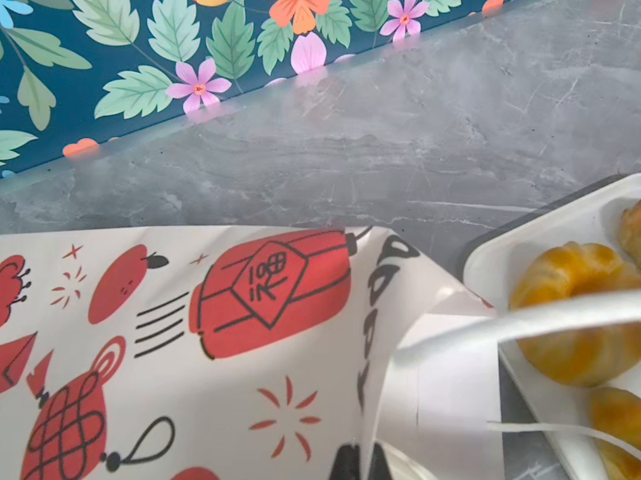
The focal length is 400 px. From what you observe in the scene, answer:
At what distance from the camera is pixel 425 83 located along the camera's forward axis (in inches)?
16.56

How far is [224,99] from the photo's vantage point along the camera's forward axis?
1.497ft

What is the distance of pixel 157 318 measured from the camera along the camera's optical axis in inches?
8.30

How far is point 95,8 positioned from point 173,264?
0.251 metres

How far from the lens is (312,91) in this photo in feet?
1.408

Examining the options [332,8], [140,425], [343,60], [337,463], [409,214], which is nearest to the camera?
[337,463]

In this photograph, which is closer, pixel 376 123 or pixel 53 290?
pixel 53 290

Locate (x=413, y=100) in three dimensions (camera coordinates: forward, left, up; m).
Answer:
(0.411, -0.098, 0.136)

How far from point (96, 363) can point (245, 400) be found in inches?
3.83

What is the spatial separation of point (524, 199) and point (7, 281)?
39.4 cm

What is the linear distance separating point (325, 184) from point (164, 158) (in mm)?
157

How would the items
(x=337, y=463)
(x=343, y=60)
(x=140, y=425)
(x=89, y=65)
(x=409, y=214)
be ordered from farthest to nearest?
(x=343, y=60) > (x=89, y=65) > (x=409, y=214) > (x=140, y=425) > (x=337, y=463)

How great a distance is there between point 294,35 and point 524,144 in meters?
0.260

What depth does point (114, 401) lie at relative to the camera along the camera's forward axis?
19.5cm

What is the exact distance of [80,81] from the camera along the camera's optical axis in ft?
1.289

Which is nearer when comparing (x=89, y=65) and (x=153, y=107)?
(x=89, y=65)

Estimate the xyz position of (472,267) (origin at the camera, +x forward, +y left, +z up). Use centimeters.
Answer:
(31.1, -12.2, -2.1)

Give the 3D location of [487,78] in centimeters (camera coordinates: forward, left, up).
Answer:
(41.6, -18.0, 16.2)

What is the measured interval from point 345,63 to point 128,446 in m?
0.403

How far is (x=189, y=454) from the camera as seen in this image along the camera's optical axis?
16.3cm

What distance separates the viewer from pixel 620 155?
353 mm

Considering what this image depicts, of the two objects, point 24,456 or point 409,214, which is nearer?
point 24,456

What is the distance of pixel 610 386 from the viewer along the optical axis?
24.7 centimetres
